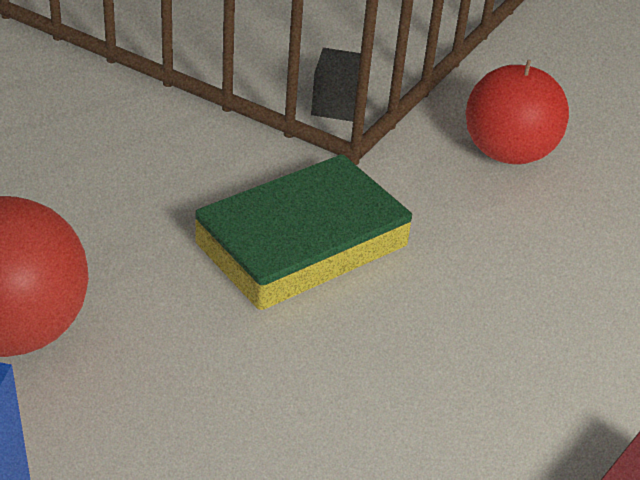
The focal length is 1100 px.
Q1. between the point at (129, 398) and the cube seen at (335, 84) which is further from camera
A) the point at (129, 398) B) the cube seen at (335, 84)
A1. B

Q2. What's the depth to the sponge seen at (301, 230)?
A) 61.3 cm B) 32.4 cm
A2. A

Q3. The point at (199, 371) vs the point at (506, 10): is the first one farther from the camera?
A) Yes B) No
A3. B

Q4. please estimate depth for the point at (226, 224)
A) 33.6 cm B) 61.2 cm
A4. B

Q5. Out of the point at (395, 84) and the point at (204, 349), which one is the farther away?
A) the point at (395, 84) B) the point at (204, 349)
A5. A

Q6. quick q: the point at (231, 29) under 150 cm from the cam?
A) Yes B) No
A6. A

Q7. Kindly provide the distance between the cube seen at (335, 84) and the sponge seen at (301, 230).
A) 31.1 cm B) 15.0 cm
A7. B

